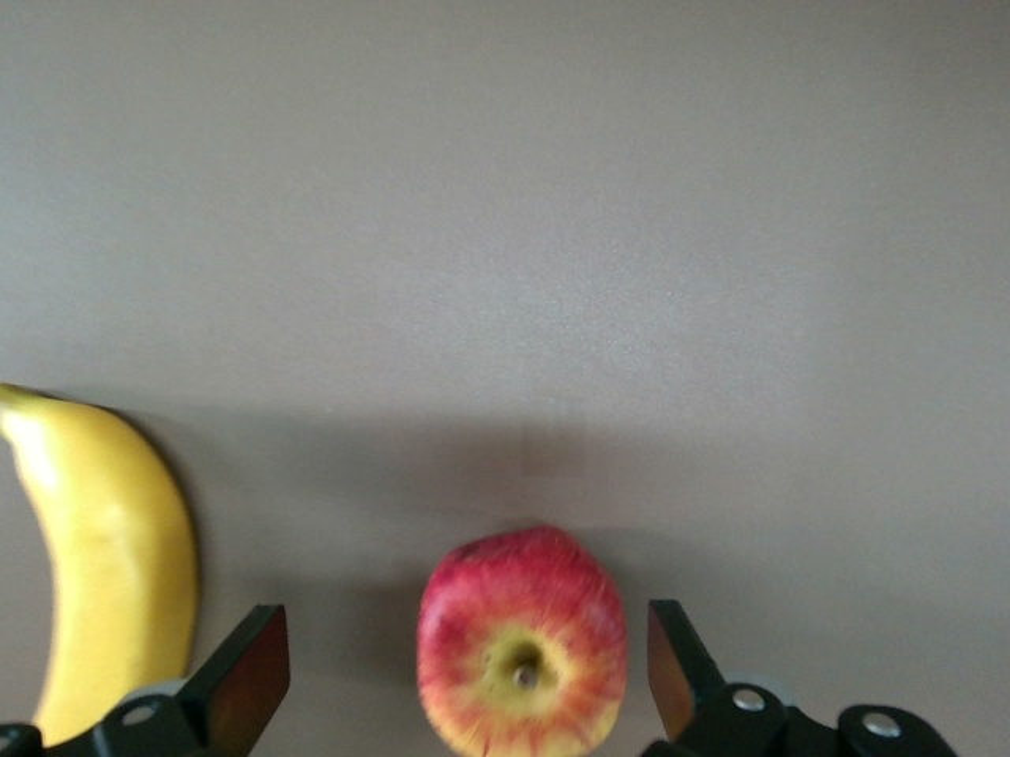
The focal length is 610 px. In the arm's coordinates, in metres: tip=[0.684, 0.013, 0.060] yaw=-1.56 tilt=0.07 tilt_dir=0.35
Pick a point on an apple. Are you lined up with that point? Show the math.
Apple: pixel (521, 647)
Going straight down, the gripper lands at: (480, 577)
Offset right in the image ≈ 0.014 m
Offset up in the image ≈ -0.021 m
Image right, in the arm's axes = (cos(yaw), sin(yaw)) = (cos(-1.56), sin(-1.56)) = (0.011, -1.000)
Image up, in the arm's axes = (-sin(yaw), cos(yaw)) = (1.000, 0.011)
Move = offset right × image right + offset up × image up = 0.014 × (0.011, -1.000) + (-0.021) × (1.000, 0.011) = (-0.021, -0.014) m
Target = tip + move = (0.684, 0.013) + (-0.021, -0.014) = (0.663, -0.001) m
Length of the move = √((-0.021)² + (-0.014)²) = 0.025 m
Lined up (within 0.02 m)? 0.025 ≥ 0.02, so no
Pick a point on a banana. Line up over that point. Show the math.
Banana: pixel (111, 552)
Going straight down, the gripper lands at: (480, 577)
Offset right in the image ≈ -0.128 m
Offset up in the image ≈ 0.005 m
Image right, in the arm's axes = (cos(yaw), sin(yaw)) = (cos(-1.56), sin(-1.56)) = (0.011, -1.000)
Image up, in the arm's axes = (-sin(yaw), cos(yaw)) = (1.000, 0.011)
Move = offset right × image right + offset up × image up = -0.128 × (0.011, -1.000) + 0.005 × (1.000, 0.011) = (0.004, 0.128) m
Target = tip + move = (0.684, 0.013) + (0.004, 0.128) = (0.688, 0.141) m
Length of the move = √(0.004² + 0.128²) = 0.128 m
Lined up to begin with (within 0.02 m)? 0.128 ≥ 0.02, so no
